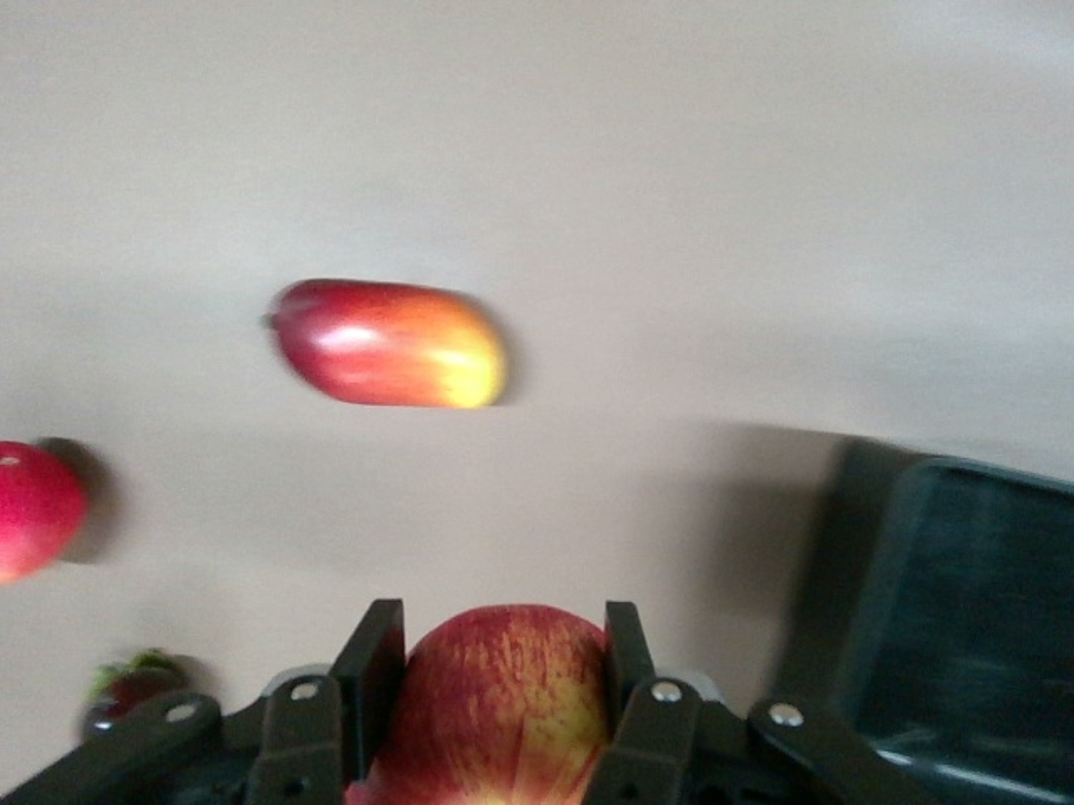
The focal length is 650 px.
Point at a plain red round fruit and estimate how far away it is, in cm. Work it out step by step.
Position in the image: (26, 508)
Opposite edges: (44, 450), (44, 566)
Apparent span = 566 - 450 = 116 px
Real span: about 6.6 cm
Depth = focal length * real span / apparent span = 650 * 6.6 / 116 = 37.0 cm
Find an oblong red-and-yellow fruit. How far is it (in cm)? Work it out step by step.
Position in the image: (391, 342)
Opposite edges: (384, 404), (394, 284)
Apparent span = sqrt((394 - 384)^2 + (404 - 284)^2) = 120 px
Real span: about 6.1 cm
Depth = focal length * real span / apparent span = 650 * 6.1 / 120 = 33.0 cm
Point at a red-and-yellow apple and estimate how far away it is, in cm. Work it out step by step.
Position in the image: (504, 705)
Opposite edges: (396, 704), (604, 704)
Apparent span = 604 - 396 = 208 px
Real span: about 4.3 cm
Depth = focal length * real span / apparent span = 650 * 4.3 / 208 = 13.4 cm
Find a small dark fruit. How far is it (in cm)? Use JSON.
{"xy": [135, 685], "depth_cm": 38.2}
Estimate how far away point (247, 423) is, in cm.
38.4
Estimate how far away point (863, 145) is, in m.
0.329
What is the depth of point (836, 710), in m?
0.282
